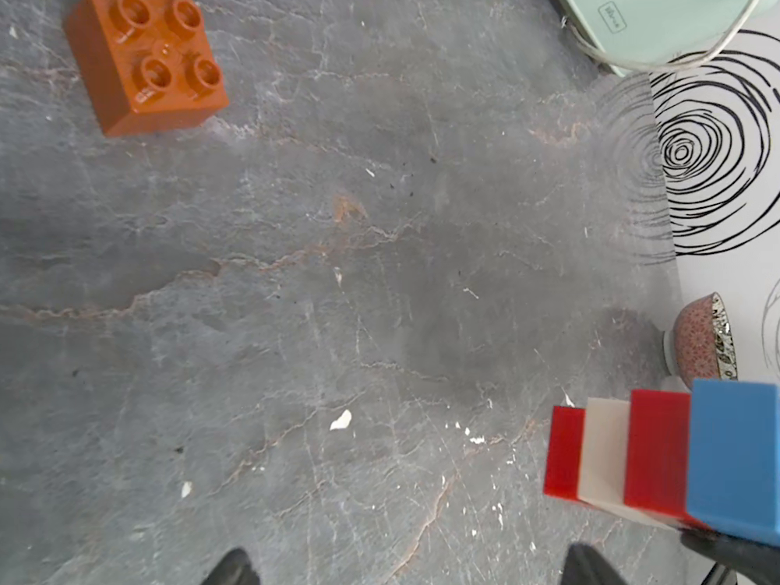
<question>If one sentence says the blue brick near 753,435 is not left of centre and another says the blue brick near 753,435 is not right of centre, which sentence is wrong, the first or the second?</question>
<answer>The second.</answer>
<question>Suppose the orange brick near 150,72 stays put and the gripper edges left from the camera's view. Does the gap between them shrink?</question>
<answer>Yes.</answer>
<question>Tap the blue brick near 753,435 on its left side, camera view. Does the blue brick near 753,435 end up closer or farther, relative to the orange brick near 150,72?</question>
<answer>Farther.</answer>
